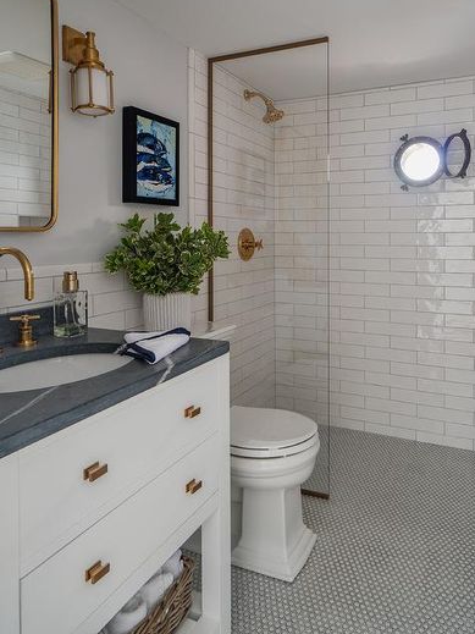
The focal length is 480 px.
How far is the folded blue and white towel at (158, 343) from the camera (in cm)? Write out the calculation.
Endpoints: (118, 349), (188, 342)
True size ≈ 20.5 cm
Size in pixels = √((188 - 118)² + (349 - 342)²) = 70 px
Depth = focal length × true size / size in pixels = 480 × 20.5 / 70 = 140.6 cm
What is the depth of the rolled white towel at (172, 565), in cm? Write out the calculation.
Endpoints: (181, 551), (162, 572)
True size ≈ 9.6 cm
Size in pixels = √((181 - 162)² + (572 - 551)²) = 28 px
Depth = focal length × true size / size in pixels = 480 × 9.6 / 28 = 164.6 cm
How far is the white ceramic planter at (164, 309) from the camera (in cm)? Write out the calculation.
Endpoints: (142, 311), (191, 311)
True size ≈ 20.6 cm
Size in pixels = 191 - 142 = 49 px
Depth = focal length × true size / size in pixels = 480 × 20.6 / 49 = 201.8 cm
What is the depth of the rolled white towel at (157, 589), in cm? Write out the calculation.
Endpoints: (172, 574), (143, 602)
True size ≈ 12.6 cm
Size in pixels = √((172 - 143)² + (602 - 574)²) = 40 px
Depth = focal length × true size / size in pixels = 480 × 12.6 / 40 = 151.2 cm
